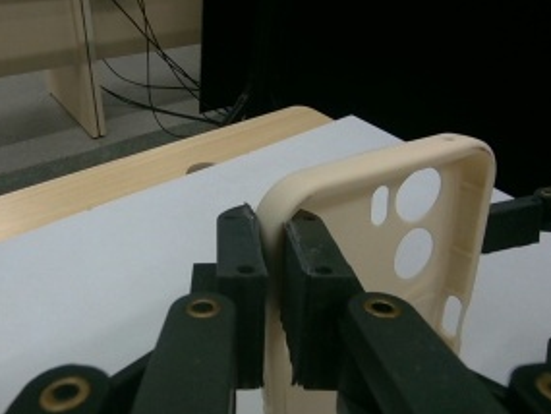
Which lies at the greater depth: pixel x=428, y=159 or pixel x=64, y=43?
pixel x=64, y=43
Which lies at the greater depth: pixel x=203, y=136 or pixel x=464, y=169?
pixel x=203, y=136
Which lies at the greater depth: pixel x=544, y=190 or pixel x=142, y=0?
pixel x=142, y=0
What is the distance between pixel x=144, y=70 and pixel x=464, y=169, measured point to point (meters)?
2.377 meters
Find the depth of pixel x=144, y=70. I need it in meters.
2.290 meters
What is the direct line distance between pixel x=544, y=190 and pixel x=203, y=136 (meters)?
0.439 meters
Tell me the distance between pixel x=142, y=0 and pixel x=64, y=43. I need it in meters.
0.324 meters
